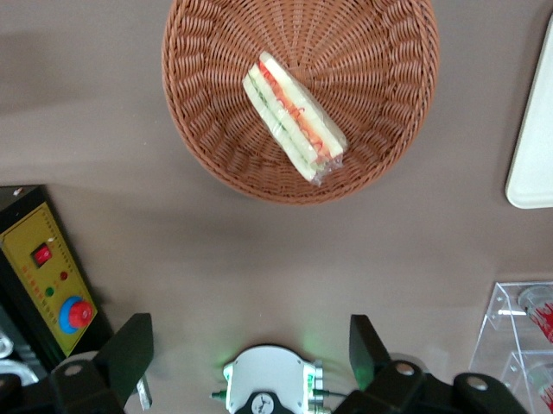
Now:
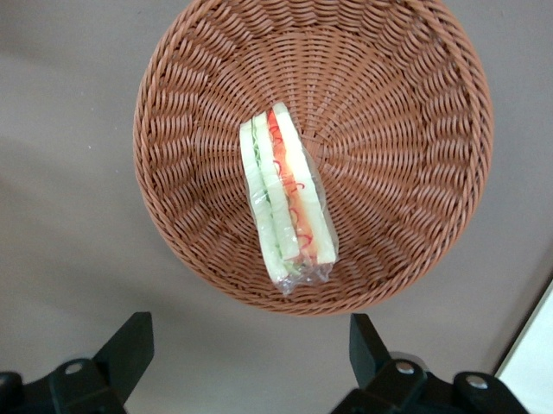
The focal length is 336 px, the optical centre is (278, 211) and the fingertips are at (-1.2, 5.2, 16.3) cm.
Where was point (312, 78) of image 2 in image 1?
[278, 21]
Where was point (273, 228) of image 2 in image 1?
[295, 147]
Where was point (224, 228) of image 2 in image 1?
[262, 160]
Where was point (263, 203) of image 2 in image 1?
[281, 133]
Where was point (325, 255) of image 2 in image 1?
[335, 150]
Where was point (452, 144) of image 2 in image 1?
[404, 24]
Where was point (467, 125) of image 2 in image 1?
[409, 6]
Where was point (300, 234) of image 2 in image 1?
[313, 143]
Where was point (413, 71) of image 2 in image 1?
out of view
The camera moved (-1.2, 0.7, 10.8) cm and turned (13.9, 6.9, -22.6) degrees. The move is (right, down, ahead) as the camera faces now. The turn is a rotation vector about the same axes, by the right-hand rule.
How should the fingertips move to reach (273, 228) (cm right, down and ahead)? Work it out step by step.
Same point in image 1: (295, 147)
Lens distortion: small
Corrected for the turn = (295, 147) rotated by (-13.9, -6.9, 22.6) degrees = (263, 231)
Disparity in x = 263 − 273 = -10 px
Pixels from centre = 263 − 278 = -15 px
Depth = (focal length × move right − pixels from centre × move ahead) ÷ disparity = (336 × (-1.2) − (-15) × 10.8) ÷ (-10) = (-403.2 − (-162)) ÷ (-10) = -241.2 ÷ (-10) = 24.1 cm
Right of the camera = (x − centre x) × depth ÷ focal length = (273 − 278) × 24.1 ÷ 336 = -0.4 cm
Down from the camera = (y − centre y) × depth ÷ focal length = (228 − 211) × 24.1 ÷ 336 = 1.2 cm
Offset = (right, down, depth) − fingertips = (-0.4, 1.2, 24.1) − (-1.2, 5.2, 16.3) = (0.8, -4.0, 7.8) cm
Between the fingers? no
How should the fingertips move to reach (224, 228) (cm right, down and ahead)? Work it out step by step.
Same point in image 1: (262, 160)
Lens distortion: small
Corrected for the turn = (262, 160) rotated by (-13.9, -6.9, 22.6) degrees = (227, 230)
Disparity in x = 227 − 224 = 3 px, too small to triangulate
Depth ≈ 34.4 cm
Right of the camera = (x − centre x) × depth ÷ focal length = (224 − 278) × 34.4 ÷ 336 = -5.5 cm
Down from the camera = (y − centre y) × depth ÷ focal length = (228 − 211) × 34.4 ÷ 336 = 1.7 cm
Offset = (right, down, depth) − fingertips = (-5.5, 1.7, 34.4) − (-1.2, 5.2, 16.3) = (-4.3, -3.5, 18.1) cm
Between the fingers? no
